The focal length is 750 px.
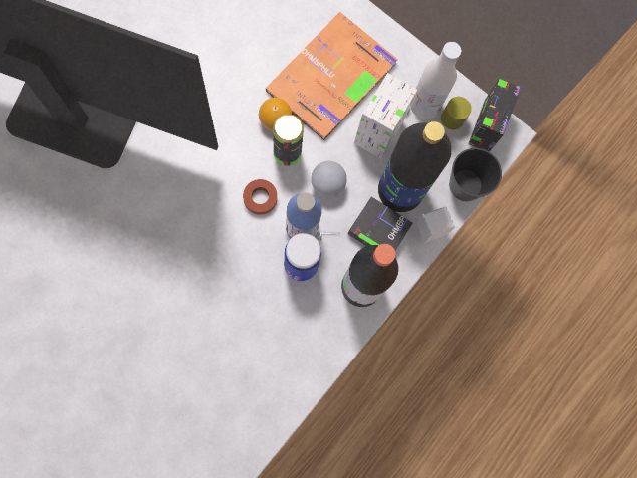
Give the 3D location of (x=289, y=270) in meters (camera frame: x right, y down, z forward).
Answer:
(-0.051, 0.055, 1.312)

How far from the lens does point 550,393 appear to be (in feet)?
6.530

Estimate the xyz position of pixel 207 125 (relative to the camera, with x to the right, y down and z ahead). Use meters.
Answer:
(-0.179, -0.182, 1.214)

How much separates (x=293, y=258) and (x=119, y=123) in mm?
441

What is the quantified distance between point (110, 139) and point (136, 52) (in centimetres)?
40.6

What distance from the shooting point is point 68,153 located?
4.558 ft

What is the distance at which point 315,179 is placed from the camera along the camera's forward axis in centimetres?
136.0

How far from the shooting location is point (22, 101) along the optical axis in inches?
55.37

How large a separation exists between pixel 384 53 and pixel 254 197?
38.4cm

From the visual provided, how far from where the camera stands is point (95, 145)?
4.578ft

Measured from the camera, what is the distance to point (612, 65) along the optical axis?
2.213m

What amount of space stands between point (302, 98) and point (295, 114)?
3.3 centimetres

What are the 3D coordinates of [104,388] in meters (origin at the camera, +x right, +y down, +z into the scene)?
(-0.372, 0.260, 1.311)

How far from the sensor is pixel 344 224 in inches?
55.08

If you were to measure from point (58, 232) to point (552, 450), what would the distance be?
1.362 m

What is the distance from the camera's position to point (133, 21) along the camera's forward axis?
1.465 m

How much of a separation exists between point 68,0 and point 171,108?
45.2cm

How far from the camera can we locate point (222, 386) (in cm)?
132.3
